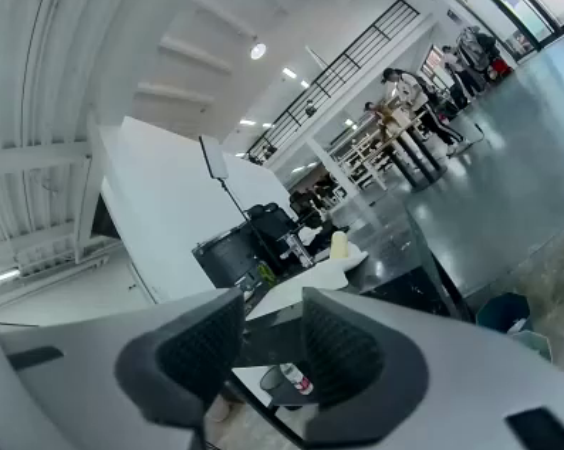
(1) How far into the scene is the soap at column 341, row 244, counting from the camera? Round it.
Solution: 0.6 m from the camera.
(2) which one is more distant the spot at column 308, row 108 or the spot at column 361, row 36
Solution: Farther: the spot at column 308, row 108
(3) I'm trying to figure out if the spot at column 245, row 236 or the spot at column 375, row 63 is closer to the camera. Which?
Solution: The spot at column 245, row 236 is closer to the camera.
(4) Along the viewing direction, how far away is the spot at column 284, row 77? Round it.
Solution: Approximately 6.6 m.
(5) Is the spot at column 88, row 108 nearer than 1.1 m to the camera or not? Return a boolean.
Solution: false
